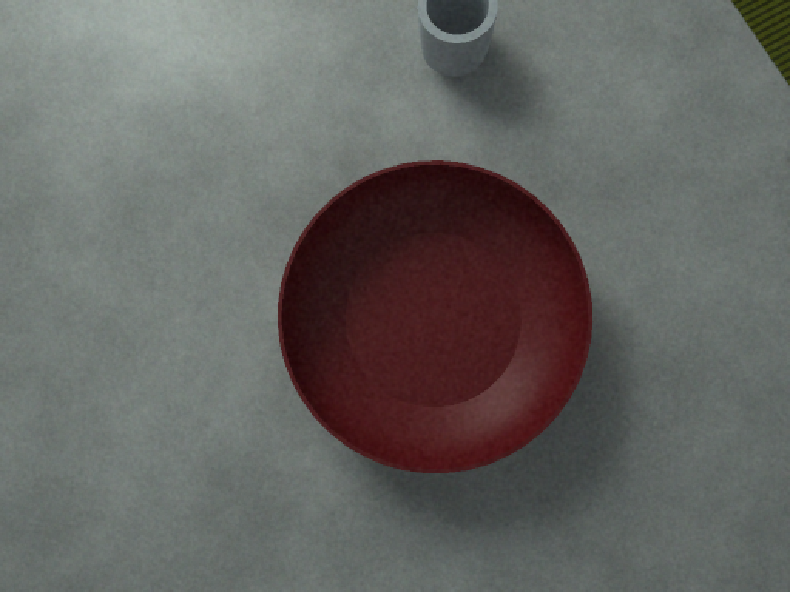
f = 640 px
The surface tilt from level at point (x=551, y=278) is 40 deg.
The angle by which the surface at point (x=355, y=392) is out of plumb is 61 deg.
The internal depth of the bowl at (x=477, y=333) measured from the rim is 2.8 centimeters.
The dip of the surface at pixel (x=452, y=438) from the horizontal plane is 37 deg.
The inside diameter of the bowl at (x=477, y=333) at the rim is 12.8 centimeters.
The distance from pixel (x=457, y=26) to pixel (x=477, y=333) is 15.2 centimeters.
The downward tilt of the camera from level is 82 deg.
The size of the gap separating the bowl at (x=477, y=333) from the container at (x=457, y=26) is 5.4 centimeters.
